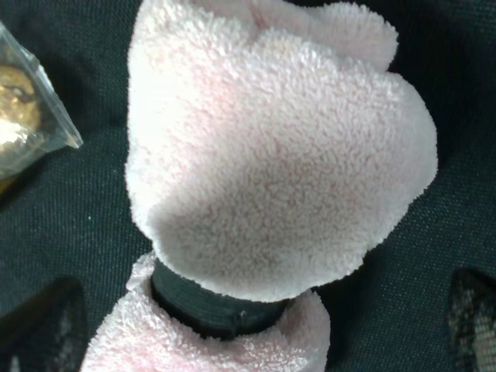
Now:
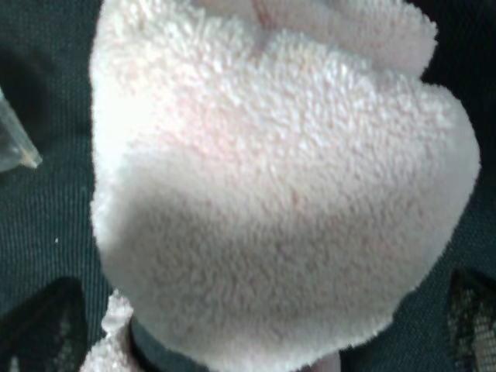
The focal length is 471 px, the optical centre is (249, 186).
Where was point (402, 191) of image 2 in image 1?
[360, 147]
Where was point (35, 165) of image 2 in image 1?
[77, 146]
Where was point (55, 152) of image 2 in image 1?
[91, 140]
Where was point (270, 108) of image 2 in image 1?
[259, 81]
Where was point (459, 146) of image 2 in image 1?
[407, 117]
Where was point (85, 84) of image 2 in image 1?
[119, 83]
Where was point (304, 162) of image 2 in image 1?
[284, 120]
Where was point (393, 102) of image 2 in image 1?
[351, 79]
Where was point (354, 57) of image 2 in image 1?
[322, 46]
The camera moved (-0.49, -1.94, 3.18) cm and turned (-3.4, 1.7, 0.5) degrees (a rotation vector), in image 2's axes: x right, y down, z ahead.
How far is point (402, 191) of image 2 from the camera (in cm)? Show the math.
Match in image 1: (360, 147)
Lens distortion: small
Without the rotation = (360, 147) rotated by (3.4, -1.7, -0.5) degrees = (346, 118)
Disparity in y = 118 - 191 = -73 px
Pixels from centre = 118 - 186 = -68 px
Depth = (focal length * move down - pixels from centre * move ahead) / disparity = (471 * (-1.94) - (-68) * 3.18) / (-73) = (-913.74 - (-216.24)) / (-73) = -697.5 / (-73) = 9.6 cm
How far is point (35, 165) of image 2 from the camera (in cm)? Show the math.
Match in image 1: (77, 146)
Lens distortion: small
Without the rotation = (77, 146) rotated by (3.4, -1.7, -0.5) degrees = (59, 119)
Disparity in y = 119 - 165 = -46 px
Pixels from centre = 119 - 186 = -67 px
Depth = (focal length * move down - pixels from centre * move ahead) / disparity = (471 * (-1.94) - (-67) * 3.18) / (-46) = (-913.74 - (-213.06)) / (-46) = -700.68 / (-46) = 15.2 cm
